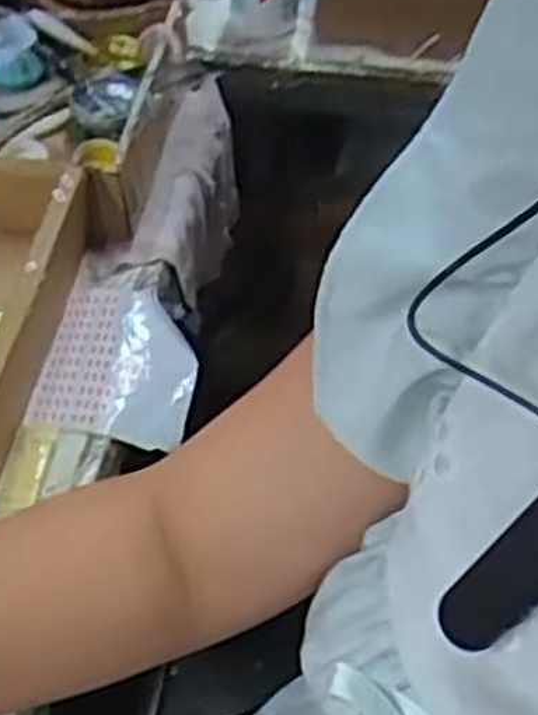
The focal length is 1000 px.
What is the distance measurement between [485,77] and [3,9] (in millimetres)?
580

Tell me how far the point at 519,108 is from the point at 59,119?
504 millimetres

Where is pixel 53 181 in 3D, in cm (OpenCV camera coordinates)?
(-13.1, -10.4, 62.1)

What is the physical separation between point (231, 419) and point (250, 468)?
0.089 feet

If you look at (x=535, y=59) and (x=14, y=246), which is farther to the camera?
(x=14, y=246)

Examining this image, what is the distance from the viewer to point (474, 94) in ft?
0.899

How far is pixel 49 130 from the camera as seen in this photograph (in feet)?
2.333

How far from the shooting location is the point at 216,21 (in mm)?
835

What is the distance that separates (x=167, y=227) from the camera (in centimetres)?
67.2

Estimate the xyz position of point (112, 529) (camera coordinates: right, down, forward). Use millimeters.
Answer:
(-60, 66, 376)

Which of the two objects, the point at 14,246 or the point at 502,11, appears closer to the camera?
the point at 502,11

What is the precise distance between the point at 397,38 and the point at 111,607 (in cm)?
56.0

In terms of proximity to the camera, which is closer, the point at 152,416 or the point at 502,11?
the point at 502,11

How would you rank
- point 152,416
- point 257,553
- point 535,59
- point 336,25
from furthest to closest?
1. point 336,25
2. point 152,416
3. point 257,553
4. point 535,59

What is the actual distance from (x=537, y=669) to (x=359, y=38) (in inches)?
24.34

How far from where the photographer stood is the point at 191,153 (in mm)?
722

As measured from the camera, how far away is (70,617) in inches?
13.55

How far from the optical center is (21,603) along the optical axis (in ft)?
1.108

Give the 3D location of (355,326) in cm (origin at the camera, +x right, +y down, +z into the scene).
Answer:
(2.3, -0.7, 28.9)

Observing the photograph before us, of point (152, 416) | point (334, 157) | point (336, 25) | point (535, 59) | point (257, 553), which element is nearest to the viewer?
point (535, 59)

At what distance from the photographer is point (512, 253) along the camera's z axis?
0.862 feet

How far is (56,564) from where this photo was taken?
0.359 m

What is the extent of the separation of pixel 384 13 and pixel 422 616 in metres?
0.593
